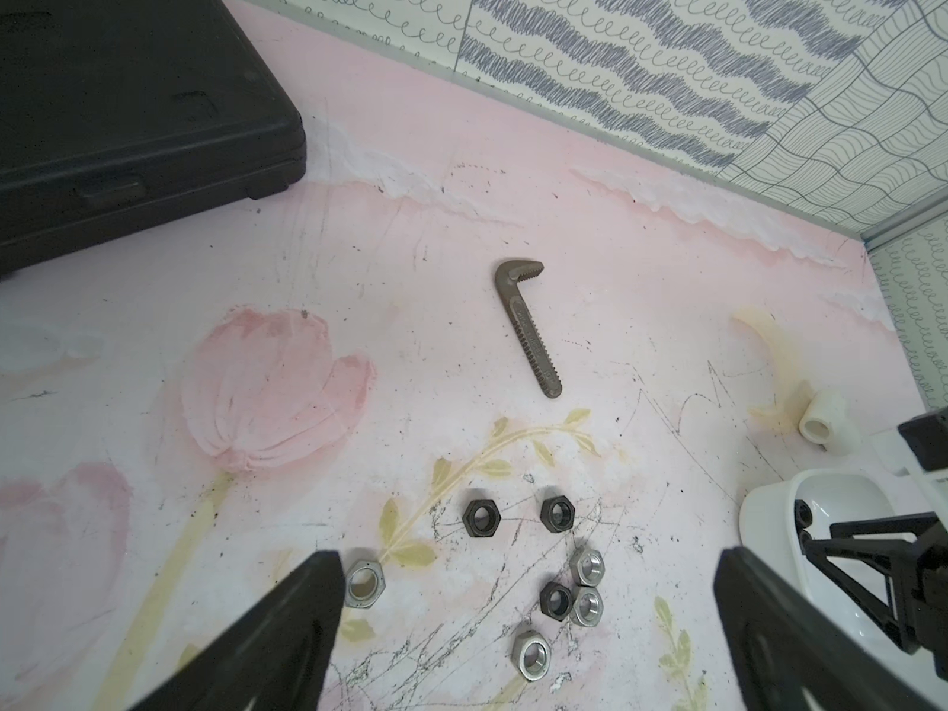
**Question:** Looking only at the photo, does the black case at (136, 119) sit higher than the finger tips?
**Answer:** yes

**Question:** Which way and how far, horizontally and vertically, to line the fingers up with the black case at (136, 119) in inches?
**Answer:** left by 9.9 inches; up by 3.7 inches

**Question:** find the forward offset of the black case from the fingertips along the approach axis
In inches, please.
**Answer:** around 8.8 inches

